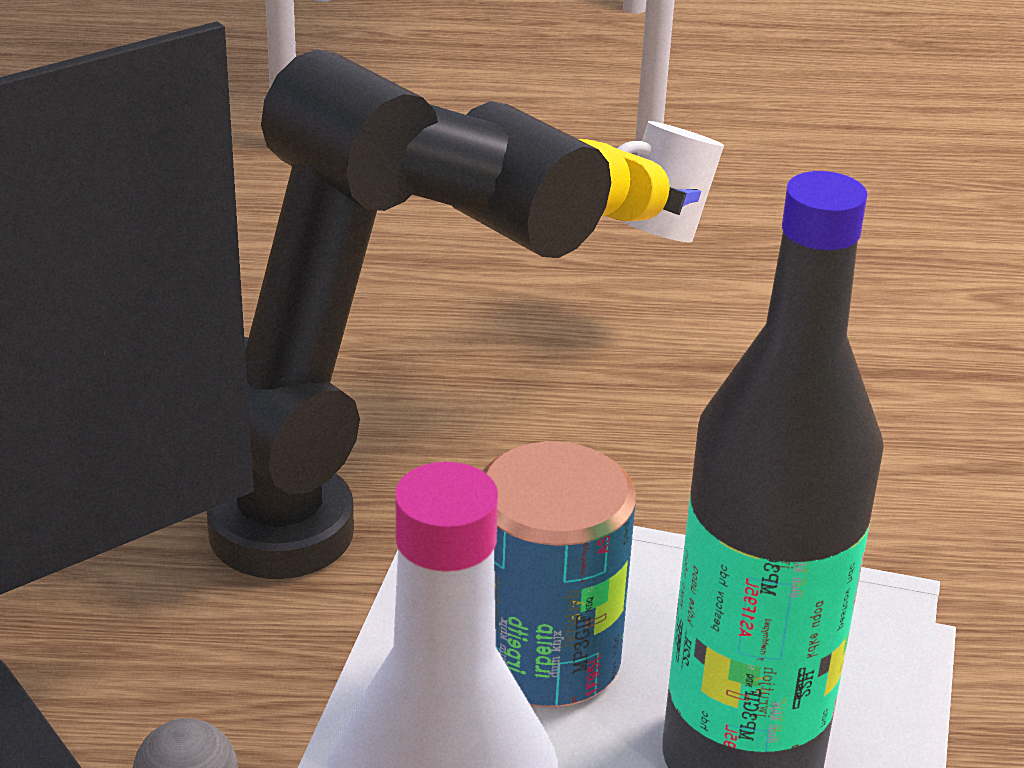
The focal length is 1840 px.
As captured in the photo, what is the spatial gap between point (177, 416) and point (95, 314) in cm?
10.7

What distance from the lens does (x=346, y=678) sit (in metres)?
0.897

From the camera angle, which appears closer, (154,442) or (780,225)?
(154,442)

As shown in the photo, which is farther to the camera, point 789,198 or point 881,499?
point 881,499

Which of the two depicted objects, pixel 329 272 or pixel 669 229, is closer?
pixel 329 272

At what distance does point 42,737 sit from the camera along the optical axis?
123.2 cm

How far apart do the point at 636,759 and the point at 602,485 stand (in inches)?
5.11

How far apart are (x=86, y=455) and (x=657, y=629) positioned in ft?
1.365

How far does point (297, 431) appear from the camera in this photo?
1.313 meters

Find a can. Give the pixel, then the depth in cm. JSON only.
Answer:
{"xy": [561, 568], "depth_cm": 83.0}

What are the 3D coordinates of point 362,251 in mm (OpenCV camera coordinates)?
(-105, -93, 1301)

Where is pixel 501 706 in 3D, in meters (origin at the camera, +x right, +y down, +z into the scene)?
(-0.003, 0.100, 0.573)

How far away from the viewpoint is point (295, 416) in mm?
1304

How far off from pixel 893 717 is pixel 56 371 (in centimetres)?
53.7

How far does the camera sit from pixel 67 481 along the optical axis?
115.9 centimetres

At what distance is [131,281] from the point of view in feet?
3.652

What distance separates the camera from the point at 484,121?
4.264 feet

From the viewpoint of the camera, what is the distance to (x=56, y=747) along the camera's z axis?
4.020 feet
